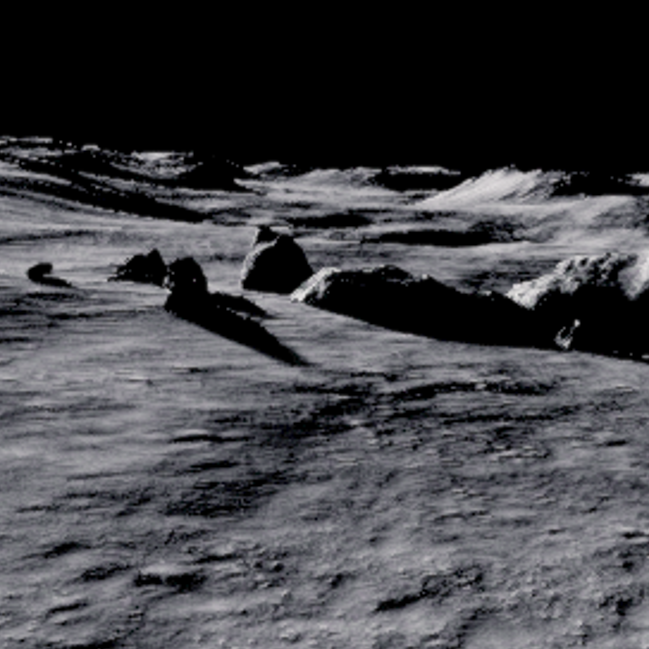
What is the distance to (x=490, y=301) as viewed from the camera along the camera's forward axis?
34.1 metres

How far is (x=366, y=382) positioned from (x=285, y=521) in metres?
8.52

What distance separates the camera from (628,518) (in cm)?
1289

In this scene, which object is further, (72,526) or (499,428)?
(499,428)

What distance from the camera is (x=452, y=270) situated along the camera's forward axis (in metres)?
78.9

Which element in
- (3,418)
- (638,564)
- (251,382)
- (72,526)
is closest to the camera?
(638,564)

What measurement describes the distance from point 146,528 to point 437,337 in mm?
17974

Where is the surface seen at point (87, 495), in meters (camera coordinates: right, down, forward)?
(-3.87, 3.00, 13.92)

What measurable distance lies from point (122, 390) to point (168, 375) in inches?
59.7

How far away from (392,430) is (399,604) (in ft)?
24.1

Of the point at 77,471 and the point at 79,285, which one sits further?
the point at 79,285

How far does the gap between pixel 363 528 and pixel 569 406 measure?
30.4ft

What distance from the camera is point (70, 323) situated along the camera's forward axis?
25.4 metres

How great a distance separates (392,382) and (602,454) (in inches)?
264

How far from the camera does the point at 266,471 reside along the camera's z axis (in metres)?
15.0

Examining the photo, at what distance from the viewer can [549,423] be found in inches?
717

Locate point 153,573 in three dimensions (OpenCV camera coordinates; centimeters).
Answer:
(-232, 358, 1122)

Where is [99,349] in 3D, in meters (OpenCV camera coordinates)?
(-5.83, 0.89, 22.80)

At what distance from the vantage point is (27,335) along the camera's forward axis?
78.1ft

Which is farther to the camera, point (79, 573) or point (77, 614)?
point (79, 573)

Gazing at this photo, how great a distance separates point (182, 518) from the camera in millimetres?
12980

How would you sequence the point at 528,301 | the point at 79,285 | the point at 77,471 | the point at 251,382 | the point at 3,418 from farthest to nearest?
the point at 528,301 → the point at 79,285 → the point at 251,382 → the point at 3,418 → the point at 77,471

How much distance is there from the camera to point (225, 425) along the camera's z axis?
1741 cm
